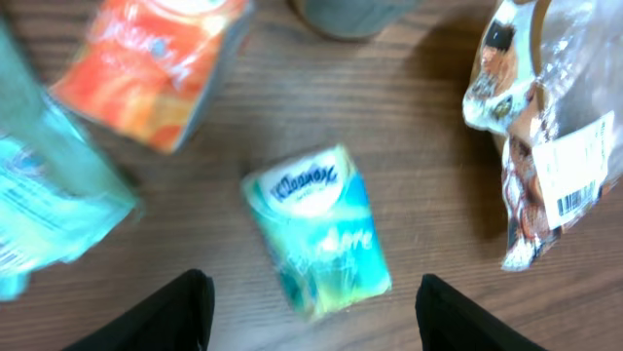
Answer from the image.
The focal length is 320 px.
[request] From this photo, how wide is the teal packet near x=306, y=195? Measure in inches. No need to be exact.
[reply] It measures about 2 in.
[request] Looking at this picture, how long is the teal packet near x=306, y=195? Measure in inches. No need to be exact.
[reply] Around 3 in, longest side.
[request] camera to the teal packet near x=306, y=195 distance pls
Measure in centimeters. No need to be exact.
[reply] Depth: 14 cm.
